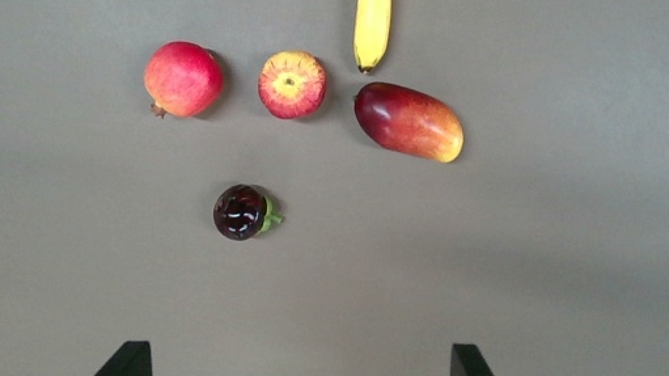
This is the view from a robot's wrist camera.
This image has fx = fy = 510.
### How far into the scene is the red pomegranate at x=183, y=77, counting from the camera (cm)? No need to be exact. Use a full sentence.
The red pomegranate at x=183, y=77 lies at roughly 52 cm from the camera.

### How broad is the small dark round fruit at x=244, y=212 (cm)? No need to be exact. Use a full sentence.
The small dark round fruit at x=244, y=212 is roughly 7 cm across.

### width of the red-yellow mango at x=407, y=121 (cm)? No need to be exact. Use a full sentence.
The span of the red-yellow mango at x=407, y=121 from edge to edge is 6 cm.

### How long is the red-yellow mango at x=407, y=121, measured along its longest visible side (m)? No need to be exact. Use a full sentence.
Judging from the image, the red-yellow mango at x=407, y=121 is about 0.12 m long.

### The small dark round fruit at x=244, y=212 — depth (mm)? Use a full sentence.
Along the camera's viewing axis, the small dark round fruit at x=244, y=212 is 554 mm out.

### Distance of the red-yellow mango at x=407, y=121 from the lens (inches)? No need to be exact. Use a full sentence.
The red-yellow mango at x=407, y=121 sits 20 in from the camera.

